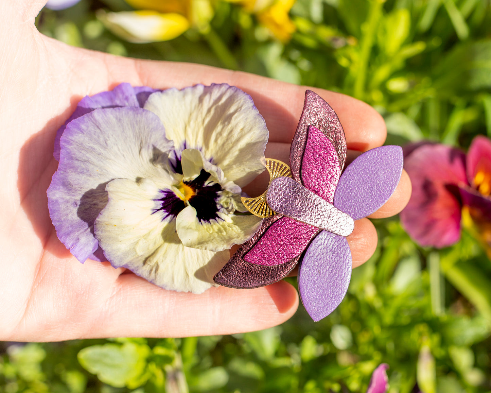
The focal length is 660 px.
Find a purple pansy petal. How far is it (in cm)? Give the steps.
Pixel: (100, 165)
Opposite edges: (58, 237), (142, 109)
Span in the image = √((142 − 58)² + (237 − 109)²) = 153 px
Physical span ≈ 4.5 cm
Depth = focal length × physical span / span in the image = 660 × 4.5 / 153 = 19.4 cm
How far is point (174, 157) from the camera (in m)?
0.20
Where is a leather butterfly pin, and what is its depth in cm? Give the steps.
Pixel: (314, 212)
Opposite edges: (276, 281), (341, 125)
Span in the image = √((341 − 276)² + (281 − 125)²) = 169 px
Physical span ≈ 4.9 cm
Depth = focal length × physical span / span in the image = 660 × 4.9 / 169 = 19.1 cm
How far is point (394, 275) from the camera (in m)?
0.29
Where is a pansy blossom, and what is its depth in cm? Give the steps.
Pixel: (159, 181)
Opposite edges: (58, 233), (265, 126)
Span in the image = √((265 − 58)² + (233 − 126)²) = 233 px
Physical span ≈ 6.9 cm
Depth = focal length × physical span / span in the image = 660 × 6.9 / 233 = 19.5 cm
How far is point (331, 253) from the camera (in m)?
0.19
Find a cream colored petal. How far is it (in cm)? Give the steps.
Pixel: (151, 239)
Opposite edges: (106, 188), (206, 289)
Span in the image = √((206 − 106)² + (289 − 188)²) = 142 px
Physical span ≈ 4.2 cm
Depth = focal length × physical span / span in the image = 660 × 4.2 / 142 = 19.5 cm
